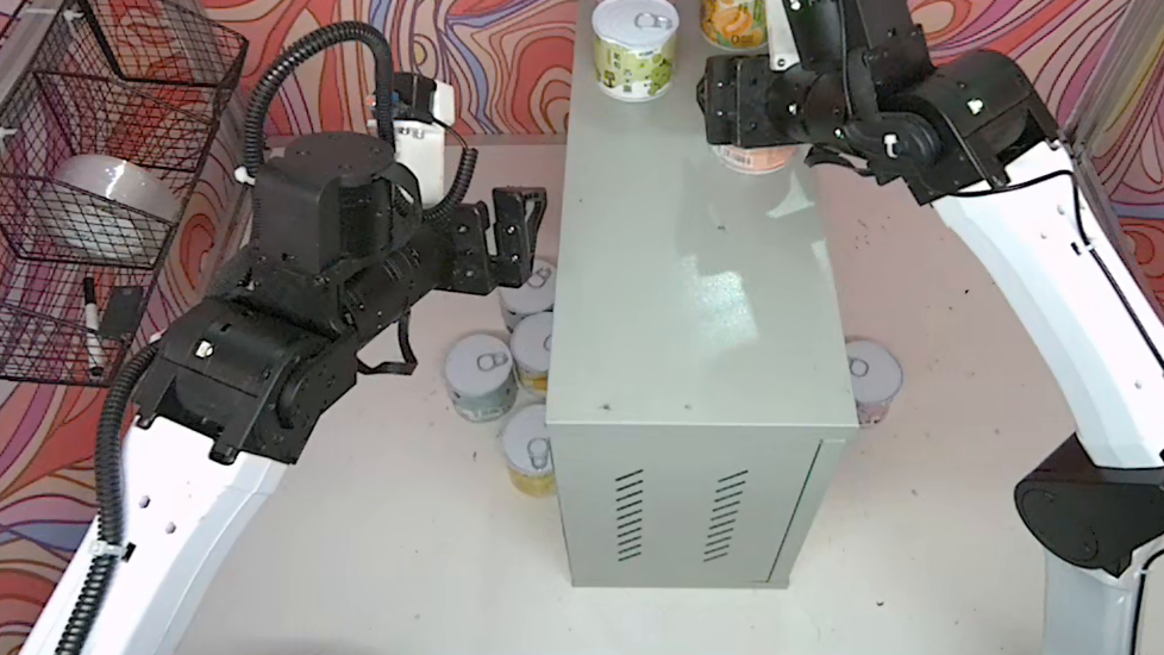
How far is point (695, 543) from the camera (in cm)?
76.0
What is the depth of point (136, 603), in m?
0.387
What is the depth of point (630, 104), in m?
0.781
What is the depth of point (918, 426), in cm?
96.5
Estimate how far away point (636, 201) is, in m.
0.709
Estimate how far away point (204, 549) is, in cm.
41.1
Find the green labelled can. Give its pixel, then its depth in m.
(636, 32), 0.752 m
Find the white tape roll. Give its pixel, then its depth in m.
(136, 189), 0.744 m
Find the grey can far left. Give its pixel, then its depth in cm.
(520, 298), 58.6 cm
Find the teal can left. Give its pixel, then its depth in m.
(481, 367), 0.934 m
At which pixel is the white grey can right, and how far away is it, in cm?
(875, 372), 94.6 cm
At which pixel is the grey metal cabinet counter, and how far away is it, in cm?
(702, 401), 58.8 cm
